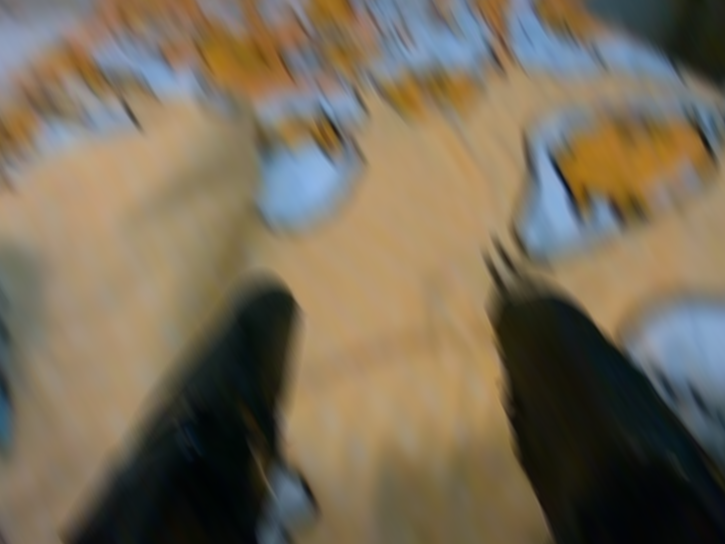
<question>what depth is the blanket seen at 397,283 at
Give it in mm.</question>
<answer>332 millimetres</answer>
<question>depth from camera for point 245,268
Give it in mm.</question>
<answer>320 millimetres</answer>
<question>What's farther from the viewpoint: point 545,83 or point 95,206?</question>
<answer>point 545,83</answer>
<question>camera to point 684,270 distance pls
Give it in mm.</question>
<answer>324 millimetres</answer>
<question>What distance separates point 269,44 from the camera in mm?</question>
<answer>739 millimetres</answer>
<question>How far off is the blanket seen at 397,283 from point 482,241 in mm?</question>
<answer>78 millimetres</answer>
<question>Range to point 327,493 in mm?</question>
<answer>266 millimetres</answer>
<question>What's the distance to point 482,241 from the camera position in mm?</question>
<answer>354 millimetres</answer>
